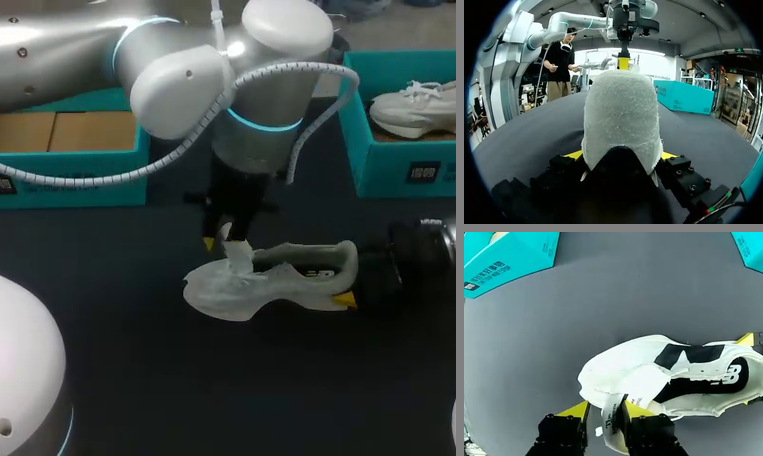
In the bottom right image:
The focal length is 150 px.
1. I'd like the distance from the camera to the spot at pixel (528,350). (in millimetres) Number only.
277
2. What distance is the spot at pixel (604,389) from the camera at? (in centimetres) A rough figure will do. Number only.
18
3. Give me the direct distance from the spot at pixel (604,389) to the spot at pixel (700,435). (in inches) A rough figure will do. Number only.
9
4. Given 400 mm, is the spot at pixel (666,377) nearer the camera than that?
yes
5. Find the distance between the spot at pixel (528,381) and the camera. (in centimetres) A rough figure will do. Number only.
28
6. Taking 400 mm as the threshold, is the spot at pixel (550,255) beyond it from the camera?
no
